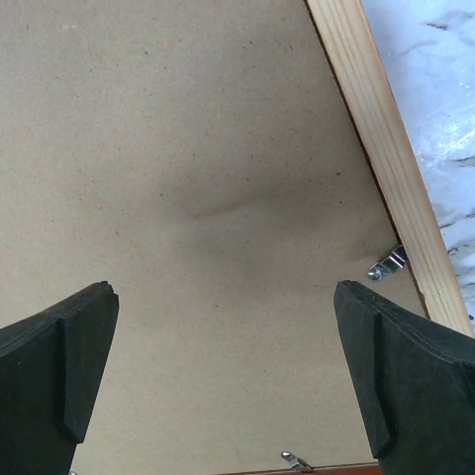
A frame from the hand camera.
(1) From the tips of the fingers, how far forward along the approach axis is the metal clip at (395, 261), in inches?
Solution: ~0.6in
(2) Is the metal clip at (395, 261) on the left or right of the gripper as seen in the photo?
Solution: Right
